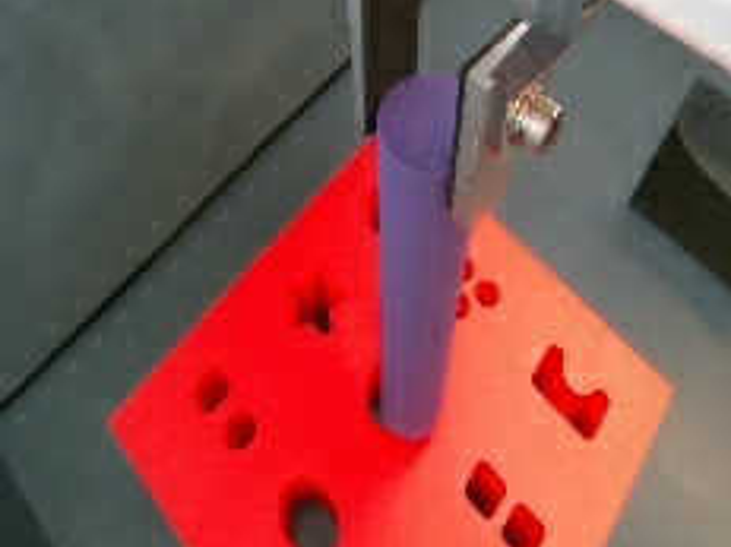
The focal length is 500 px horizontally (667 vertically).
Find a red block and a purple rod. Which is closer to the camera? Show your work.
Red block: pixel (488, 532), depth ≈ 25.4 cm
Purple rod: pixel (422, 248), depth ≈ 17.0 cm
Compare the depths: 17.0 < 25.4
Closer to the camera: purple rod
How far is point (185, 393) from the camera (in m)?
0.275
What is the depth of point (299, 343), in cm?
29.1
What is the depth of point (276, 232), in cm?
37.7
